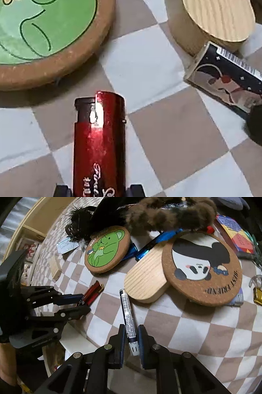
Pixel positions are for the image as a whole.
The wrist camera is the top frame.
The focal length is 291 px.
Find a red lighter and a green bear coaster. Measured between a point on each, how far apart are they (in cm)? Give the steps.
Red lighter: at (99, 180), depth ≈ 11.3 cm
Green bear coaster: at (17, 10), depth ≈ 12.1 cm
Difference across the image ≈ 8.2 cm
Depth difference = 12.1 − 11.3 = 0.8 cm
Straight-line distance = √(difference across the image² + depth difference²) = √(8.2² + 0.8²) = 8.2 cm
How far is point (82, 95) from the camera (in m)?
0.133
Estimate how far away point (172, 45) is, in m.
0.145
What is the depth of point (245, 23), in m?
0.129
